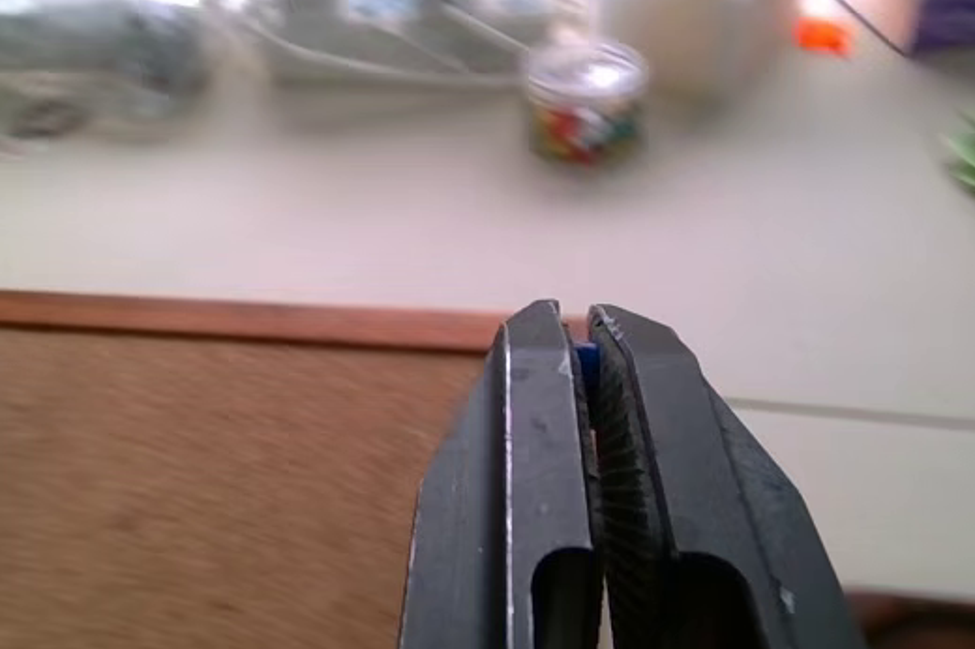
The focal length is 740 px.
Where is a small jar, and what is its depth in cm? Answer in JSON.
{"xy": [587, 87], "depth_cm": 33.5}
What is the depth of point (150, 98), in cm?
40.9
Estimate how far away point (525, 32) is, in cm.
40.4
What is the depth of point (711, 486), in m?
0.063
